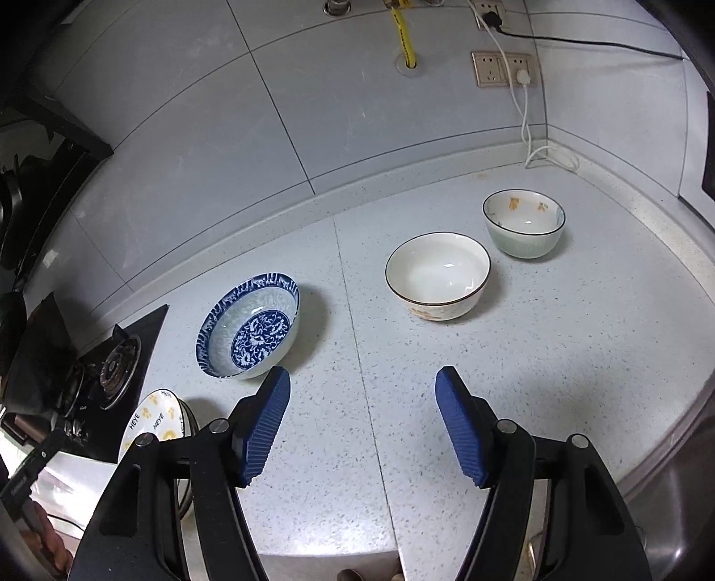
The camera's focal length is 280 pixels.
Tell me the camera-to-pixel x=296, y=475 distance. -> Maybe 22.0 centimetres.
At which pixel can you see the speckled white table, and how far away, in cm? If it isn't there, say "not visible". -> x=558, y=357, 21.2 centimetres
